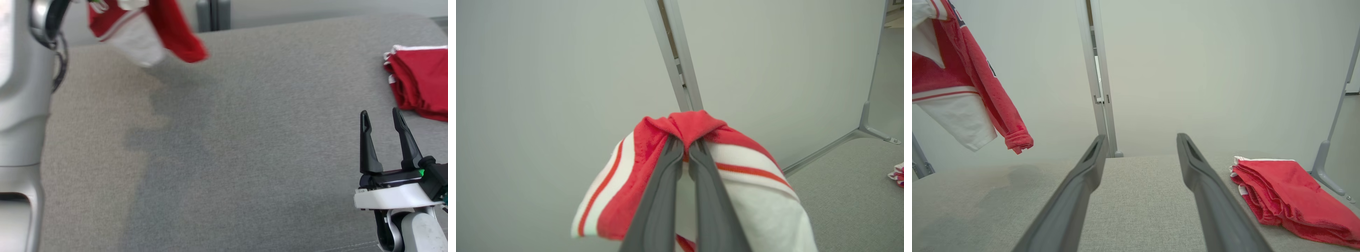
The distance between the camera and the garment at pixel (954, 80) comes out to 281 millimetres.
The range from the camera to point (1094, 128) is 765 millimetres.
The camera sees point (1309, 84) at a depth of 662 millimetres.
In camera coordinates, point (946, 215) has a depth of 309 millimetres.
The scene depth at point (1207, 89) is 691 millimetres.
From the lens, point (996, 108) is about 315 millimetres away.
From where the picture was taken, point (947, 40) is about 260 millimetres away.
